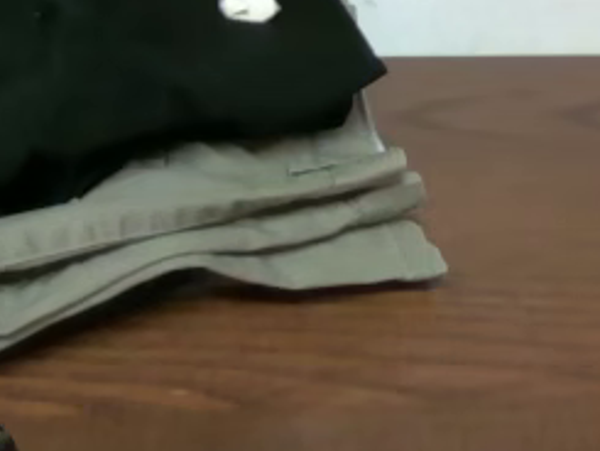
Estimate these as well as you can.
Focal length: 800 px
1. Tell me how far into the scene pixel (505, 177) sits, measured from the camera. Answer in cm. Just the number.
45.3
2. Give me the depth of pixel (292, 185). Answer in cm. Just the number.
35.9
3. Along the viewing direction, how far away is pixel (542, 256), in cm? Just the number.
39.2
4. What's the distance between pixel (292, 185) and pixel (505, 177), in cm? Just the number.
15.5
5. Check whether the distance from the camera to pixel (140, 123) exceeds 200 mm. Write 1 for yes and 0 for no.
1
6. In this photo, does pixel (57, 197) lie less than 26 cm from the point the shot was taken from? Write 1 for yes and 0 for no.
0
